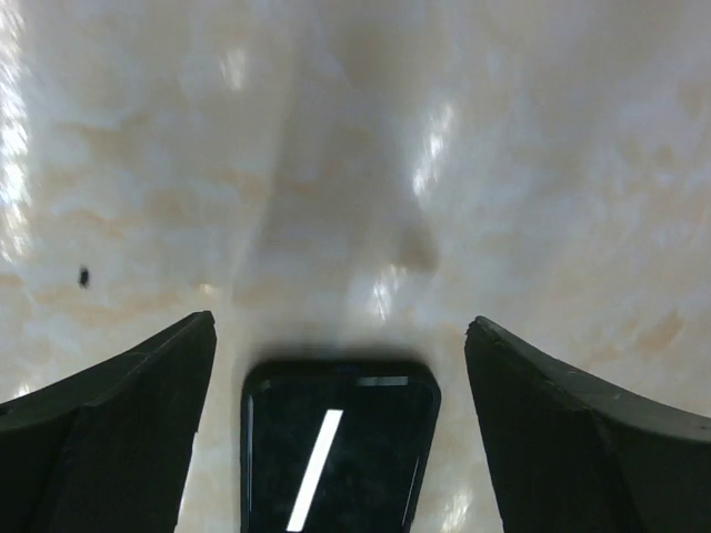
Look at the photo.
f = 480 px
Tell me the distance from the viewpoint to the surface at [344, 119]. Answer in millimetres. 144
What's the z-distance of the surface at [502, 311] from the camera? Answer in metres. 0.183
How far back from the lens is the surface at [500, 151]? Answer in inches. 6.1
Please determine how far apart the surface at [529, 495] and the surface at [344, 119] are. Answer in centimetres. 10.9
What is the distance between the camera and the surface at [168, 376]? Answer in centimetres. 10.8
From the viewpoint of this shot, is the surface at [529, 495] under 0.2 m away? yes
